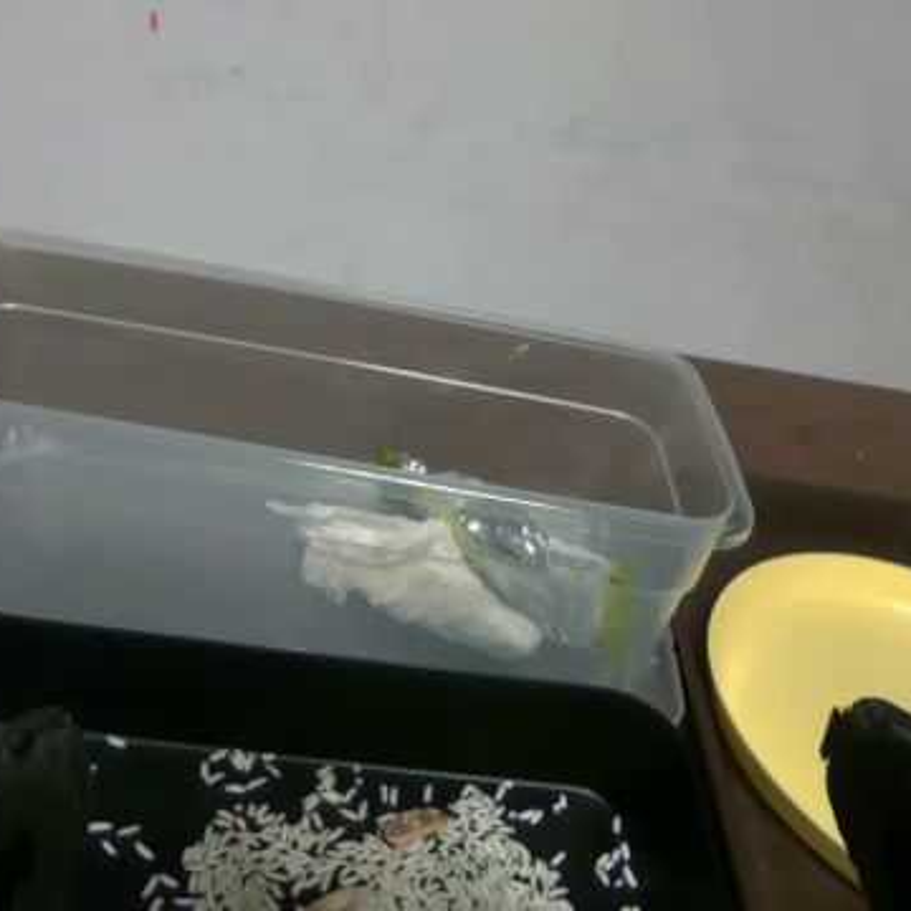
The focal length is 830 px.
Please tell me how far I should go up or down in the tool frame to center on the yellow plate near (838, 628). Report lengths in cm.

down 15.9 cm

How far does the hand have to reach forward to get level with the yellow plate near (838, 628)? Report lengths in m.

0.226 m

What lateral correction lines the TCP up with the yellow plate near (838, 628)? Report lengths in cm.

right 17.2 cm

